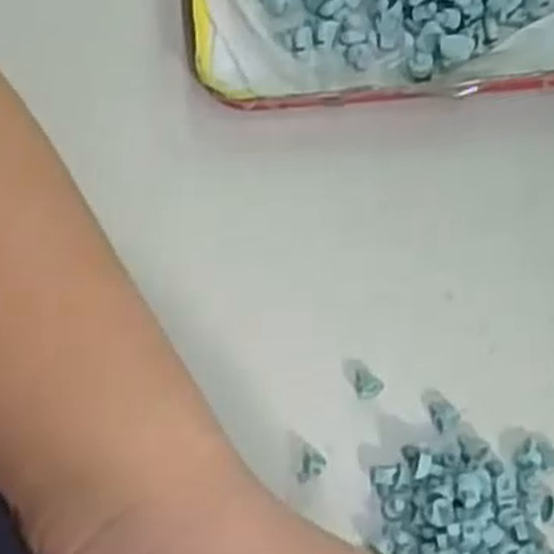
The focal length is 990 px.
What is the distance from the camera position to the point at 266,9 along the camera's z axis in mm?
369

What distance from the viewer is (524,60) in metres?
0.365

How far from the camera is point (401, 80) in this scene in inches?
13.98

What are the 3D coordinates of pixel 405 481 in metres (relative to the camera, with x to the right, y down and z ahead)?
(0.040, 0.062, 0.308)

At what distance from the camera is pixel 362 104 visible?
355 millimetres

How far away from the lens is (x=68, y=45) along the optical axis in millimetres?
382

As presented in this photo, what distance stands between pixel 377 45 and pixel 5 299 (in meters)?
0.170

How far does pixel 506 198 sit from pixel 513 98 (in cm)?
4.1

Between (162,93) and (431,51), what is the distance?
10.1 centimetres

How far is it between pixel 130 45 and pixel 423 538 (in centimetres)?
20.7

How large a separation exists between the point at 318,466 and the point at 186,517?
88 mm

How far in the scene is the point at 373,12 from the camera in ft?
1.196

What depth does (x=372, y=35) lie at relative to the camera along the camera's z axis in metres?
0.364

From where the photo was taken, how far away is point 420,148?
351 mm

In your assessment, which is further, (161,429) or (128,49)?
(128,49)

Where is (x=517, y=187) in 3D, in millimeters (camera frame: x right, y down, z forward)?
(85, -31, 345)

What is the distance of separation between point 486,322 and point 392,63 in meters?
0.102

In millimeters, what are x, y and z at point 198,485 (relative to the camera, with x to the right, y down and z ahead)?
(-18, 48, 234)

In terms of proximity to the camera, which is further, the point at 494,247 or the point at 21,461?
the point at 494,247

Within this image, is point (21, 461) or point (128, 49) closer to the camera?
point (21, 461)

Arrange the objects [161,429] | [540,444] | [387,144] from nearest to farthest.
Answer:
[161,429], [540,444], [387,144]

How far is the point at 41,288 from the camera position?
0.902 feet

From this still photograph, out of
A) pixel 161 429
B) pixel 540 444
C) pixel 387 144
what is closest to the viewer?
pixel 161 429
